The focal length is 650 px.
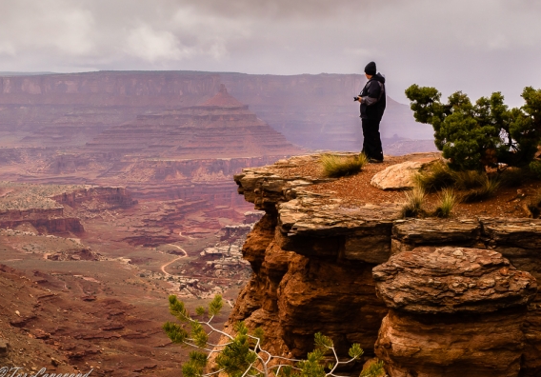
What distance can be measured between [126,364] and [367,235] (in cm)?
2743

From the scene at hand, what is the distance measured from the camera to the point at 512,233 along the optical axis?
11.6 m

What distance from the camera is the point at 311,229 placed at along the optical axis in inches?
505

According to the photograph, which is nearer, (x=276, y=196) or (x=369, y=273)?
(x=369, y=273)

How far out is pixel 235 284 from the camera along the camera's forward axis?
209ft

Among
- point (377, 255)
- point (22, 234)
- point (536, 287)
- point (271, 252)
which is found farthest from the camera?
point (22, 234)

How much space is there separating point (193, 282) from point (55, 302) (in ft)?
58.8

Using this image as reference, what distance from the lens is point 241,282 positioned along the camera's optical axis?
210ft

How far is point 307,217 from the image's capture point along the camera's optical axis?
13.4 meters

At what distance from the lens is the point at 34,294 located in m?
47.2

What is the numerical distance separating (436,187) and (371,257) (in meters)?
3.05

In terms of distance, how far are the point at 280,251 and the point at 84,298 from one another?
122 feet

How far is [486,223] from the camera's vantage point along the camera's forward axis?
39.5 feet

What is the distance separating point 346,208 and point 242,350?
4.07 meters

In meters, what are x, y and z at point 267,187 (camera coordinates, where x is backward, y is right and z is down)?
(-17.66, -0.09, -0.04)

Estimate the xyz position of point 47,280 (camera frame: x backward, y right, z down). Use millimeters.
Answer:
(-55125, -18784, 7731)

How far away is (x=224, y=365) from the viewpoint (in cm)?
1123

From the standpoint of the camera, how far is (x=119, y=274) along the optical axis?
206ft

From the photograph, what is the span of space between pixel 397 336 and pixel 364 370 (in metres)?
2.10

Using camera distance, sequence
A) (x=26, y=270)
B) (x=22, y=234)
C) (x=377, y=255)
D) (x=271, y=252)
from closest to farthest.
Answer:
(x=377, y=255) < (x=271, y=252) < (x=26, y=270) < (x=22, y=234)

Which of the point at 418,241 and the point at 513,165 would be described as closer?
the point at 418,241

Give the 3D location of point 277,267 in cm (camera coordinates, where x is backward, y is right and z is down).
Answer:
(-1721, 19, 209)

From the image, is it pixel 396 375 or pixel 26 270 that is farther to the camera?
pixel 26 270
